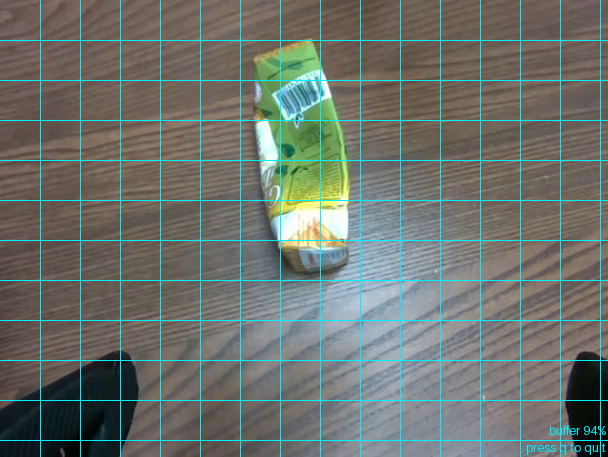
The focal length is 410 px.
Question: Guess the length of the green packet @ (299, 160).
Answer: 13.7 cm

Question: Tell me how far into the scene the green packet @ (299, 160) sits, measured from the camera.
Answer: 23.7 cm

